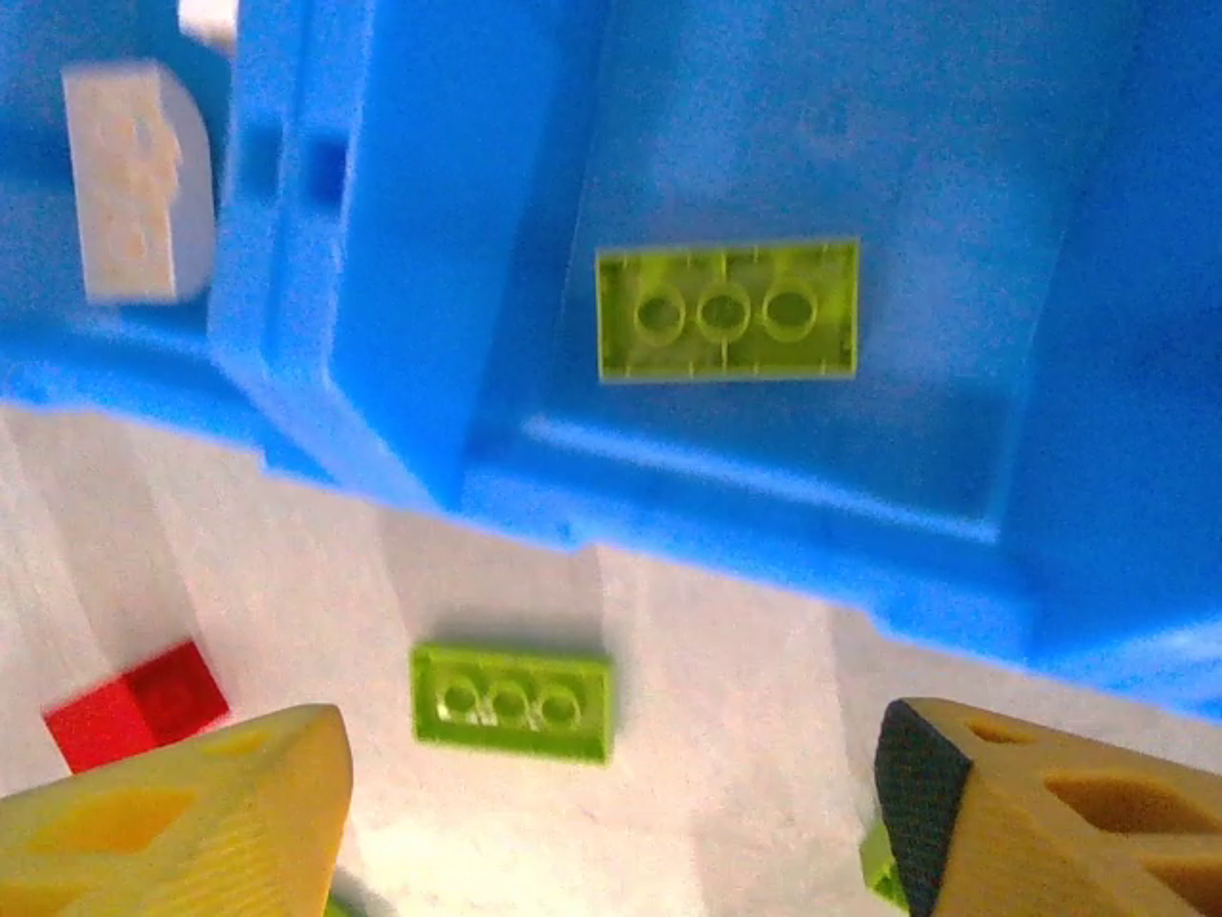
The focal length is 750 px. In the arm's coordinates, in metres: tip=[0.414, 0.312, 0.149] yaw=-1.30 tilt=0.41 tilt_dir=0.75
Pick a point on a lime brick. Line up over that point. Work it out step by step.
Lime brick: pixel (726, 312)
Going straight down, the gripper lands at: (698, 537)
Error right in the image ~ 0.009 m
Error up in the image ~ 0.062 m
Image right, in the arm's axes = (cos(yaw), sin(yaw)) = (cos(-1.30), sin(-1.30)) = (0.267, -0.964)
Image up, in the arm's axes = (-sin(yaw), cos(yaw)) = (0.964, 0.267)
Move = error right * image right + error up * image up = 0.009 * (0.267, -0.964) + 0.062 * (0.964, 0.267) = (0.062, 0.008) m
Target = tip + move = (0.414, 0.312) + (0.062, 0.008) = (0.476, 0.320) m
Distance to move = sqrt(0.062**2 + 0.008**2) = 0.063 m
Lined up already (within 0.02 m)? 0.063 >= 0.02, so no
